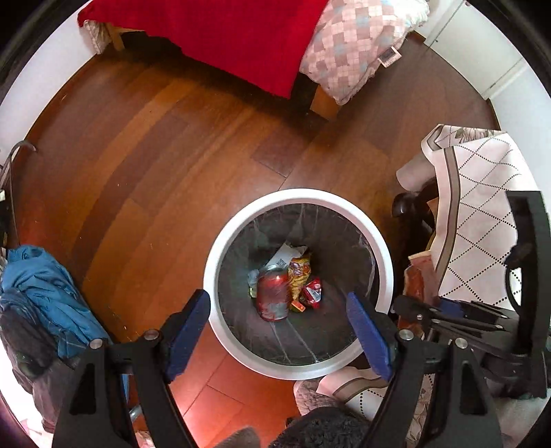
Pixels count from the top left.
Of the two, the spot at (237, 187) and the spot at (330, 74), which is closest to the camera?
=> The spot at (330, 74).
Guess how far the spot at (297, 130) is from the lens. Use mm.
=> 592 mm.
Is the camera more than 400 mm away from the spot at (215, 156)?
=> Yes.
